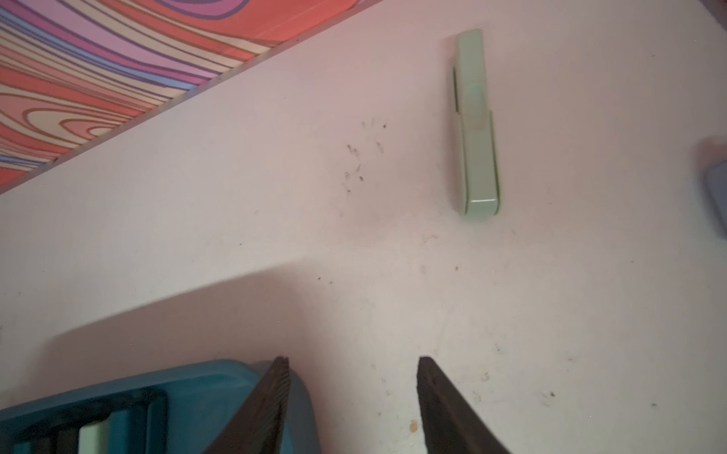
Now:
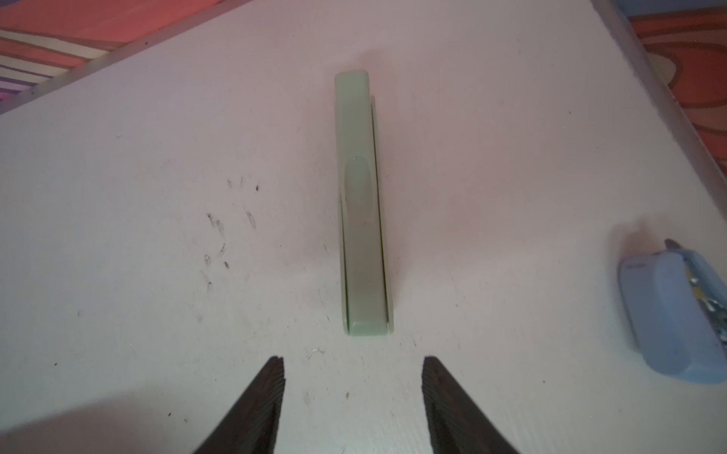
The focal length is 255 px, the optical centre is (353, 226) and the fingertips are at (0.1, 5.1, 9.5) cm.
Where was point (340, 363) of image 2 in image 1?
[450, 245]
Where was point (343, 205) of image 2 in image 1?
[463, 117]
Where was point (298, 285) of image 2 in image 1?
[416, 191]
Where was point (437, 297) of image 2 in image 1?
[533, 198]
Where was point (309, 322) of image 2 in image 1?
[425, 217]
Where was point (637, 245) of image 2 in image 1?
[726, 154]
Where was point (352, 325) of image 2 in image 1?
[470, 203]
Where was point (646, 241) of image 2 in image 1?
out of view
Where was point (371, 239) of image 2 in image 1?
[486, 142]
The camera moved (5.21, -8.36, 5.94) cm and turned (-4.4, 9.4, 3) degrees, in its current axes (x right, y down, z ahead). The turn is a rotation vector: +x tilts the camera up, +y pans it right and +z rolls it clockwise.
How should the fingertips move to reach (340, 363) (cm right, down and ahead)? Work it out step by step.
Match in image 1: (450, 245)
Lens distortion: small
Without the rotation = (450, 245) rotated by (4.4, -9.4, -3) degrees = (405, 221)
Parallax in y = 221 - 363 = -142 px
Pixels from centre = 221 - 226 = -5 px
Depth = (focal length * move down - pixels from centre * move ahead) / parallax = (255 * (-8.36) - (-5) * 5.94) / (-142) = (-2131.8 - (-29.7)) / (-142) = -2102.1 / (-142) = 14.8 cm
Right of the camera ≈ -0.7 cm
Down from the camera ≈ 7.4 cm
From the fingertips = (right, down, depth) - fingertips = (-0.7, 7.4, 14.8) - (0.1, 5.1, 9.5) = (-0.8, 2.3, 5.3) cm
Would closing now pinch that exact spot? no
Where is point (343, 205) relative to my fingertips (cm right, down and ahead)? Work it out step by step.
Match in image 1: (463, 117)
Lens distortion: small, but non-square pixels can throw off triangulation
Depth ≈ 13.7 cm
Right of the camera = (x - centre x) * depth / focal length = (343 - 353) * 13.7 / 255 = -0.5 cm
Down from the camera = (y - centre y) * depth / focal length = (205 - 226) * 13.7 / 255 = -1.1 cm
From the fingertips = (right, down, depth) - fingertips = (-0.5, -1.1, 13.7) - (0.1, 5.1, 9.5) = (-0.6, -6.2, 4.2) cm
Would closing now pinch that exact spot? no
